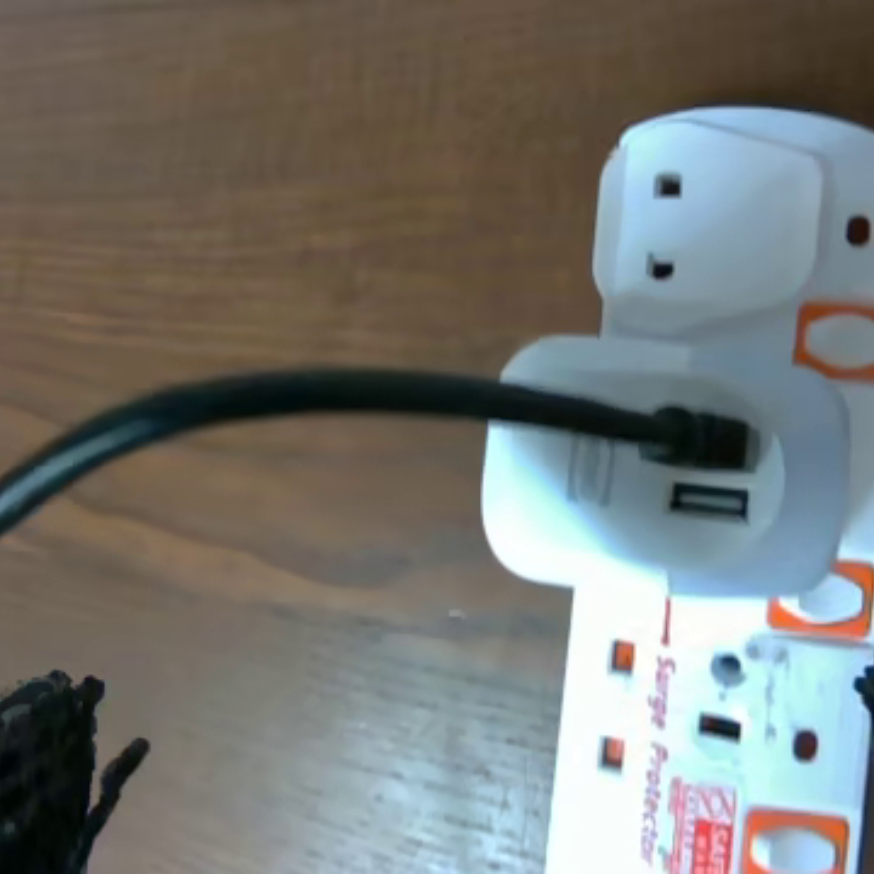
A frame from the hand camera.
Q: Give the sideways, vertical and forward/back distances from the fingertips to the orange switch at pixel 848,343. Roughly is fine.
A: Right 3 in; up 1 in; forward 3 in
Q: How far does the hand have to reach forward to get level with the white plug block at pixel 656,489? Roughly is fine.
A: 2 in
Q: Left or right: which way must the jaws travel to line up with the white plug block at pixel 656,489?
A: Right
